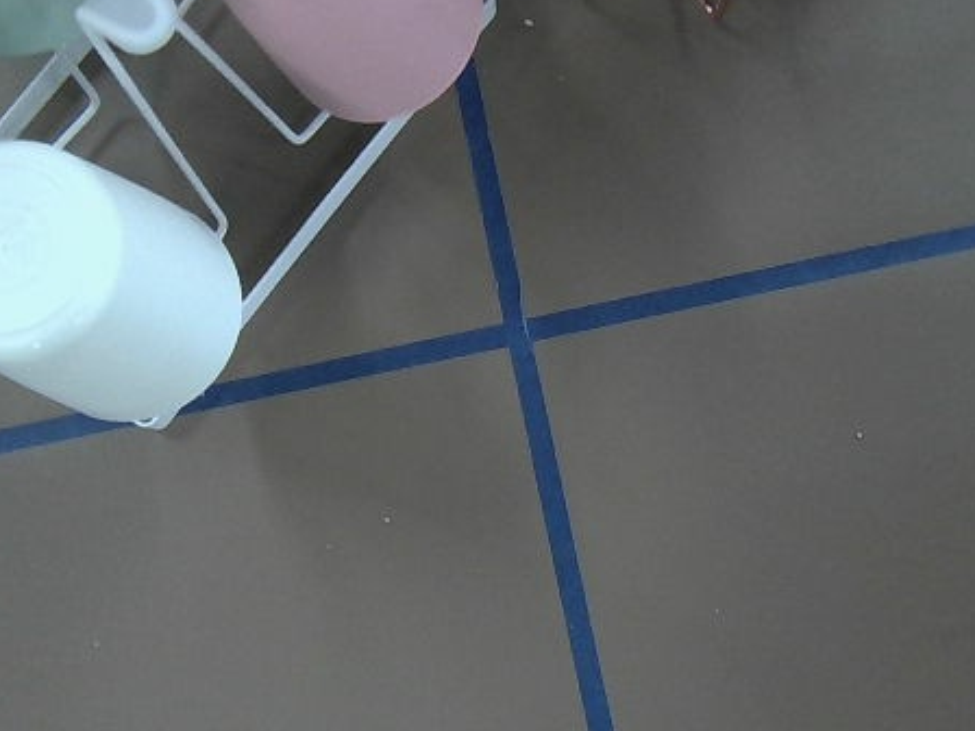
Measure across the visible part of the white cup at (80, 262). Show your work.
Actual size: about 6.2 cm
Endpoints: (20, 383), (122, 179)
Size in the image = sqrt((122 - 20)^2 + (383 - 179)^2) = 228 px
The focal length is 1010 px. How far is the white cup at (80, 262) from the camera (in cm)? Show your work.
Distance from the camera = focal length * actual size / size in the image = 1010 * 6.2 / 228 = 27.5 cm
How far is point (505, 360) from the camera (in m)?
0.413
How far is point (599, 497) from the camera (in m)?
0.407
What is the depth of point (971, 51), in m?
0.417
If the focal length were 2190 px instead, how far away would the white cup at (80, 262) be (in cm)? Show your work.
Distance from the camera = focal length * actual size / size in the image = 2190 * 6.2 / 228 = 59.6 cm
